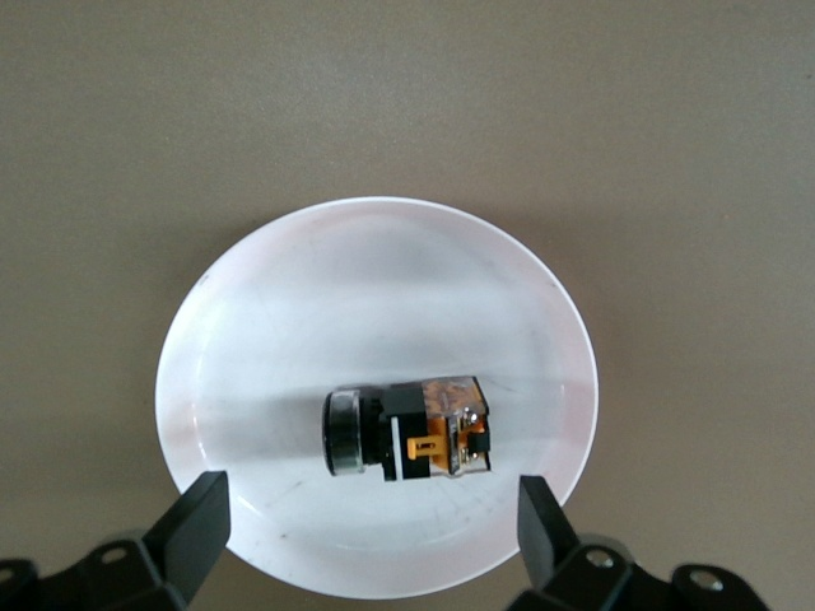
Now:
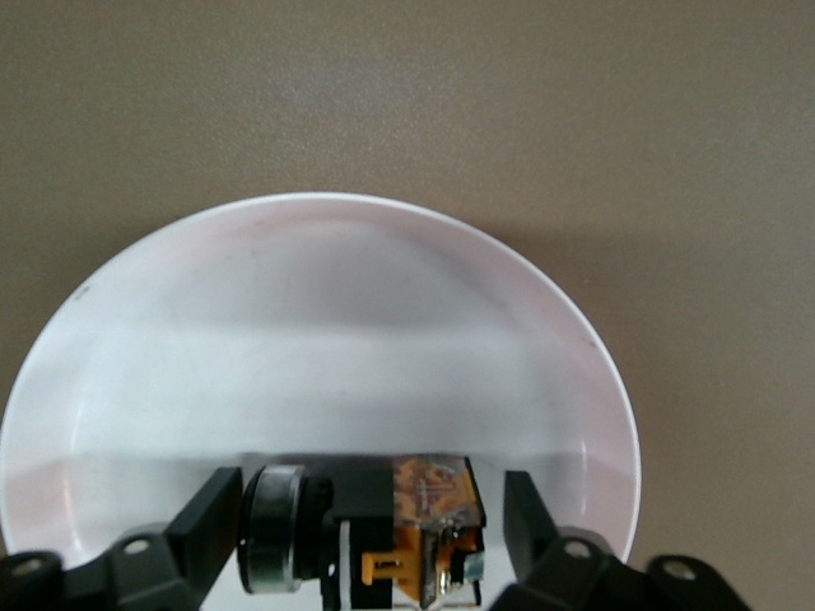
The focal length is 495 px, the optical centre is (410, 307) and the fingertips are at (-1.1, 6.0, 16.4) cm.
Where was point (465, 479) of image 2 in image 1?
[473, 389]
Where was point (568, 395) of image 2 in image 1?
[542, 325]
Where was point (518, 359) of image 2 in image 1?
[505, 302]
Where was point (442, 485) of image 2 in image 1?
[457, 393]
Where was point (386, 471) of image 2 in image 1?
[417, 389]
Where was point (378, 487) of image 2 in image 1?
[413, 397]
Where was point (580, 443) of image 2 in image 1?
[553, 360]
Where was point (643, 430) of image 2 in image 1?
[601, 348]
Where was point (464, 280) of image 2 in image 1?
[461, 249]
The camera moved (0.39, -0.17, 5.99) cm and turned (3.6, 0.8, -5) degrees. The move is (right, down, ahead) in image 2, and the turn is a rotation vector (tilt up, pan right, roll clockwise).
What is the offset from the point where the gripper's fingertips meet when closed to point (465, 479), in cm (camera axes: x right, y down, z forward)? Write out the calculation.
Match in image 1: (473, 389)
Lens distortion: small
Without the rotation = (473, 389) rotated by (-3.6, -0.8, 5) degrees = (458, 426)
Shift in y = 426 - 479 = -53 px
Pixels from centre = 426 - 307 = 119 px
Depth = (focal length * move down - pixels from centre * move ahead) / shift = (495 * (-0.17) - 119 * 5.99) / (-53) = (-84.15 - 712.81) / (-53) = -796.96 / (-53) = 15.0 cm
Right of the camera = (x - centre x) * depth / focal length = (465 - 410) * 15.0 / 495 = 1.7 cm
Down from the camera = (y - centre y) * depth / focal length = (479 - 307) * 15.0 / 495 = 5.2 cm
From the fingertips = (right, down, depth) - fingertips = (1.7, 5.2, 15.0) - (-1.1, 6.0, 16.4) = (2.8, -0.8, -1.4) cm
Would the fingertips close on that exact spot? maybe
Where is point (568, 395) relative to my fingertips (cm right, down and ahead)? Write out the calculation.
Match in image 1: (542, 325)
Lens distortion: small
Without the rotation = (542, 325) rotated by (-3.6, -0.8, 5) degrees = (532, 367)
Shift in x = 532 - 568 = -36 px
Pixels from centre = 532 - 410 = 122 px
Depth = (focal length * move right - pixels from centre * move ahead) / shift = (495 * 0.39 - 122 * 5.99) / (-36) = (193.05 - 730.78) / (-36) = -537.73 / (-36) = 14.9 cm
Right of the camera = (x - centre x) * depth / focal length = (568 - 410) * 14.9 / 495 = 4.8 cm
Down from the camera = (y - centre y) * depth / focal length = (395 - 307) * 14.9 / 495 = 2.6 cm
From the fingertips = (right, down, depth) - fingertips = (4.8, 2.6, 14.9) - (-1.1, 6.0, 16.4) = (5.9, -3.4, -1.5) cm
Would the fingertips close on that exact spot? no
